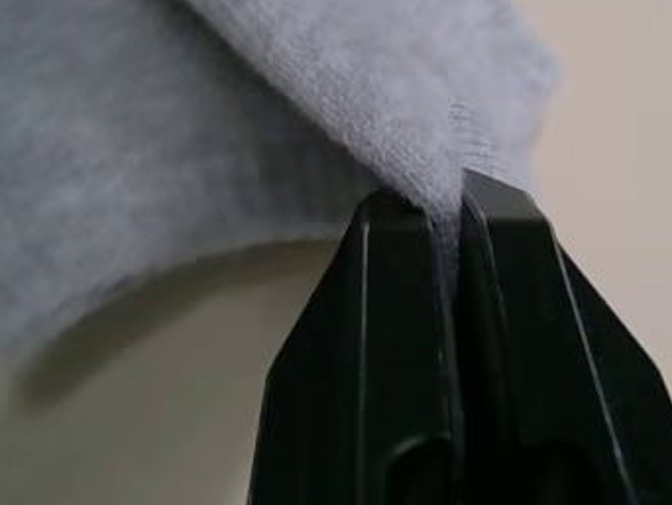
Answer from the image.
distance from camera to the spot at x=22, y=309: 3.5 in.
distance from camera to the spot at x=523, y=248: 2.8 in.
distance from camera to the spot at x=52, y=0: 3.6 in.
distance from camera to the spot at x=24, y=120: 3.6 in.
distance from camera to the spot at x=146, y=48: 3.7 in.
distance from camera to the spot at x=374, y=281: 2.8 in.
